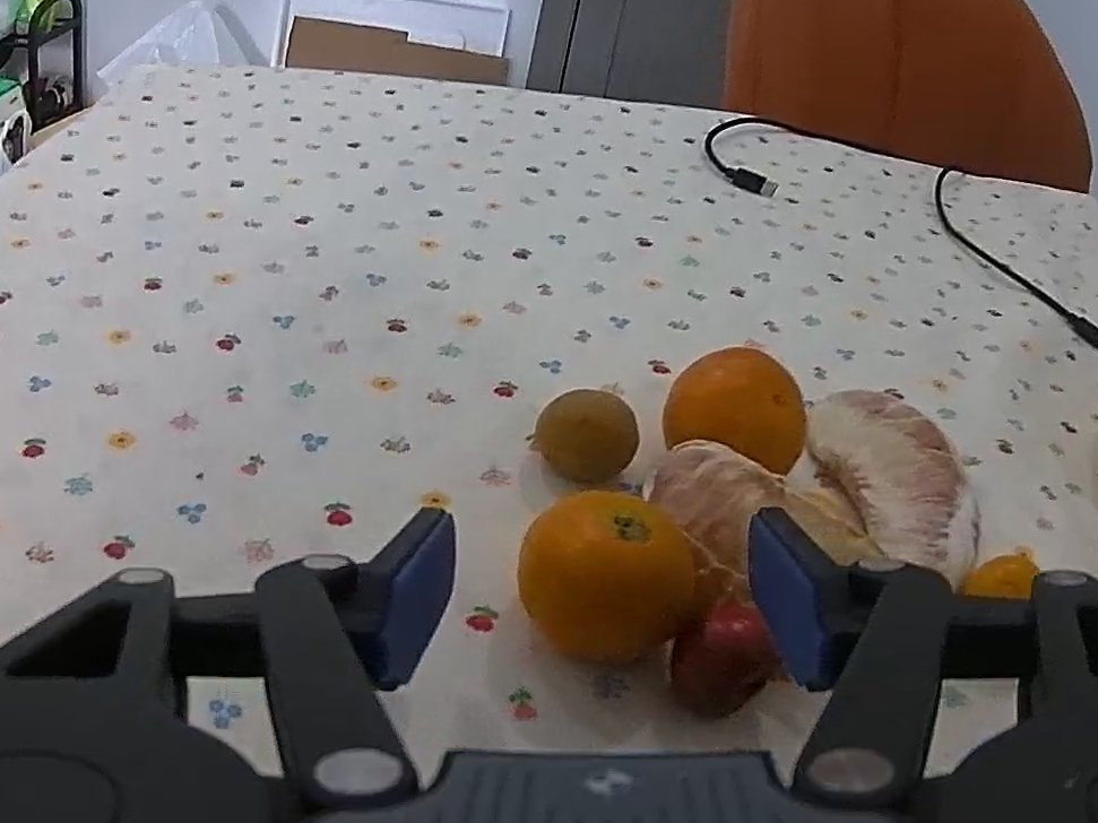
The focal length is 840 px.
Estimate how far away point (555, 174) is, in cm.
40.8
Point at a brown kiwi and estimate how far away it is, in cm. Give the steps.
Location: (585, 434)
Opposite edges: (540, 413), (632, 459)
Apparent size = sqrt((632 - 540)^2 + (459 - 413)^2) = 103 px
Physical size: about 2.8 cm
Distance from the camera = focal length * physical size / apparent size = 840 * 2.8 / 103 = 22.8 cm
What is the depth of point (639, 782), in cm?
5.9
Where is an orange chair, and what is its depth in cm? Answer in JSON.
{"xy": [899, 48], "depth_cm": 71.7}
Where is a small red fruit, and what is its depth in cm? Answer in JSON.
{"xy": [720, 658], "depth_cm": 16.5}
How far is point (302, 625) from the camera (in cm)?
8.1
